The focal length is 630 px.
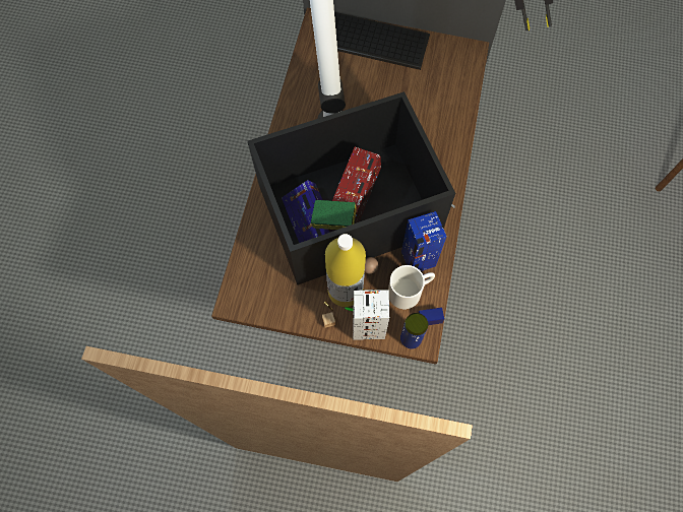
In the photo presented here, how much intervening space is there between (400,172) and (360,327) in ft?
1.604

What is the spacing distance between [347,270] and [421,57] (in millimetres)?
814

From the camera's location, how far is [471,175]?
2.667 metres

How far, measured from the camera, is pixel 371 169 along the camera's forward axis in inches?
60.82

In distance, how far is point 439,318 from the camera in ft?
4.972

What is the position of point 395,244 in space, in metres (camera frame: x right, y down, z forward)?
(0.137, -0.029, 1.593)

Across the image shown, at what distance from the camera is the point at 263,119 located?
2.775 m

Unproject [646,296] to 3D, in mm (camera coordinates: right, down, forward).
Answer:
(1218, 161, 2458)

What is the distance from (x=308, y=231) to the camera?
158.8 centimetres

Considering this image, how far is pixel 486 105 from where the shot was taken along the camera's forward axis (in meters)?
2.801

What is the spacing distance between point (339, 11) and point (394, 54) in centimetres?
22.6

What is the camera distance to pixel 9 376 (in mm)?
2366

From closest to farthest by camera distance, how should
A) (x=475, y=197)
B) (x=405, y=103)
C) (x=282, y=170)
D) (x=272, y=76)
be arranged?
(x=405, y=103) → (x=282, y=170) → (x=475, y=197) → (x=272, y=76)

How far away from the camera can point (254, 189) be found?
1.694m

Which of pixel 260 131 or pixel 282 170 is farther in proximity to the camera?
pixel 260 131

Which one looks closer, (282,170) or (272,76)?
(282,170)

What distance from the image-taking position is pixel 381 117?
159.0 cm

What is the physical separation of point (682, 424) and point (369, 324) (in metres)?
1.546

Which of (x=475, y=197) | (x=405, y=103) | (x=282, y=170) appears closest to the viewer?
(x=405, y=103)

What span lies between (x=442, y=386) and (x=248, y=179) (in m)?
1.155

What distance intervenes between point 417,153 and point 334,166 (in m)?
0.249

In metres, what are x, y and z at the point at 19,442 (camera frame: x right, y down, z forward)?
(-1.116, 0.649, 2.279)
